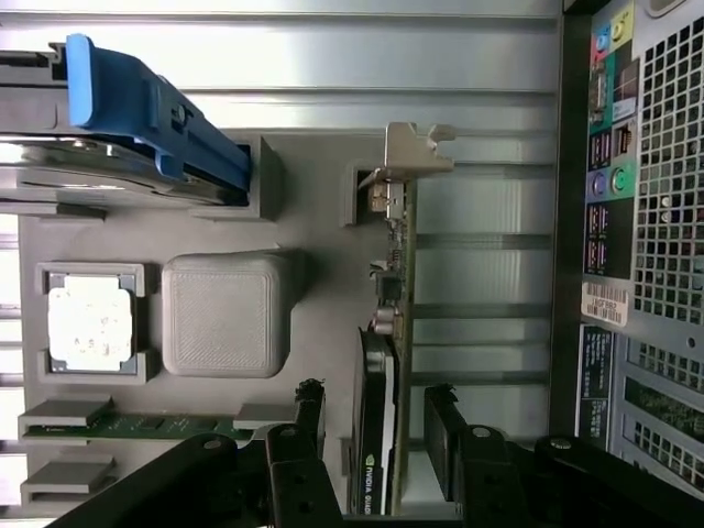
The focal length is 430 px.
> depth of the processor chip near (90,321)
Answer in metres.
0.223 metres
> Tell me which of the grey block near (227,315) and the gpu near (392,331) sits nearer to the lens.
The grey block
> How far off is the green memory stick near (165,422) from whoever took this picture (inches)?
9.1 inches
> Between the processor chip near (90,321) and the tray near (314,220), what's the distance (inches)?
5.0 inches
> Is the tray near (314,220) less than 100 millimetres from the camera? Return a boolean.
False
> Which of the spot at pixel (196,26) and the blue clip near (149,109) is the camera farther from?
The spot at pixel (196,26)
